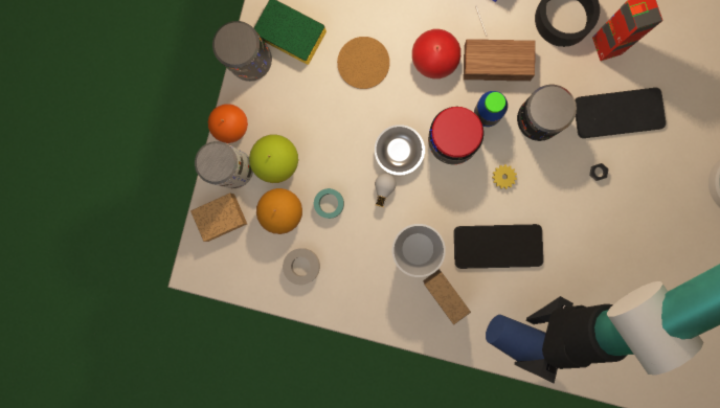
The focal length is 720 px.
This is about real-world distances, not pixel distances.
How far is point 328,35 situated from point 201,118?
2.666 ft

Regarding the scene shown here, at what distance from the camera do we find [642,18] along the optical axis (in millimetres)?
991

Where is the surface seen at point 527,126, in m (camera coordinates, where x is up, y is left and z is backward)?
(0.122, -0.262, -1.121)

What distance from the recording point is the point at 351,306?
1.200 meters

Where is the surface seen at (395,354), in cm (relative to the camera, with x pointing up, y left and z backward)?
(-38.9, -9.1, -188.3)

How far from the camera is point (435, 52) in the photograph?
113.2 centimetres

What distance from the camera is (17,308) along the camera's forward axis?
1954mm

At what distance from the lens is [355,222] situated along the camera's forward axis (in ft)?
3.951

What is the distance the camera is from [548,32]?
3.788 ft

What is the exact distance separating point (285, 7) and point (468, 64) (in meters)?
0.316

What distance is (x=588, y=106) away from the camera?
1.177 metres

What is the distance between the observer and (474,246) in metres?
1.181

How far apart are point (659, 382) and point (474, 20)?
2.180 ft

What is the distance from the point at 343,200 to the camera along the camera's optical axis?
120.3cm

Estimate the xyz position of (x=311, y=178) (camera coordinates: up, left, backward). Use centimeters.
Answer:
(4.3, 8.1, -121.2)

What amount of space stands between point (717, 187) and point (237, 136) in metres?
0.773
